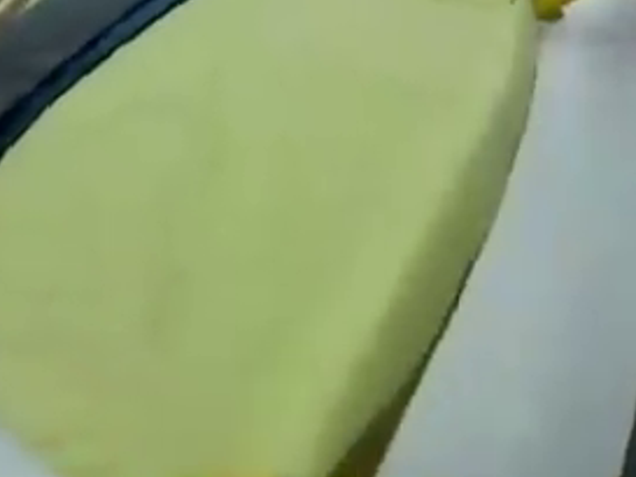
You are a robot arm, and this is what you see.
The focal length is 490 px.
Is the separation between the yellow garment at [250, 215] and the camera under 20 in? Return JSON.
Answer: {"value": true}
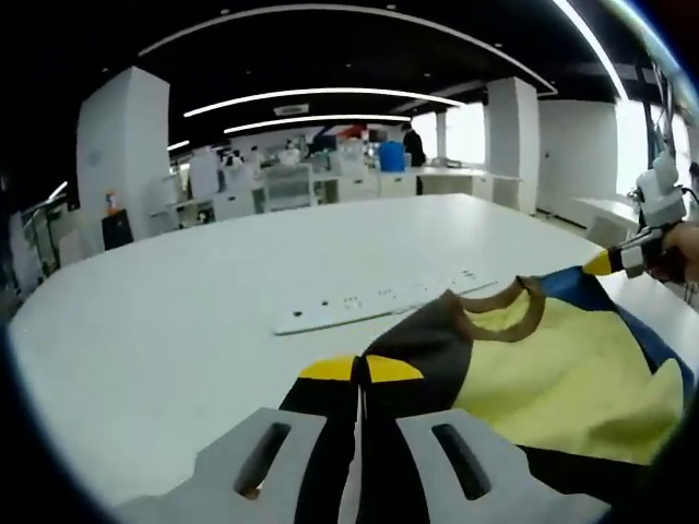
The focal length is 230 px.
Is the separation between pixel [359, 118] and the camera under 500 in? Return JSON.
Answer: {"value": true}
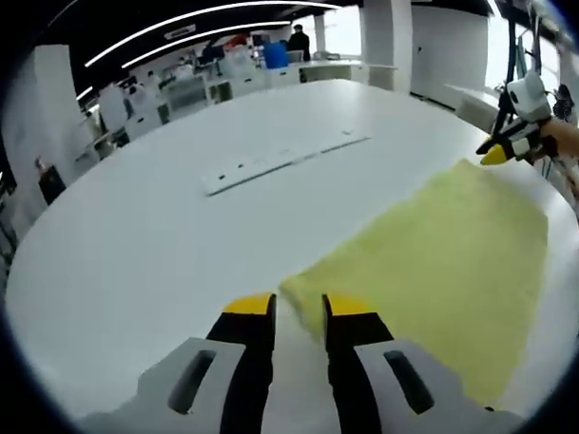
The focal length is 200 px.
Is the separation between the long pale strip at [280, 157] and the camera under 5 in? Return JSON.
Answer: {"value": false}
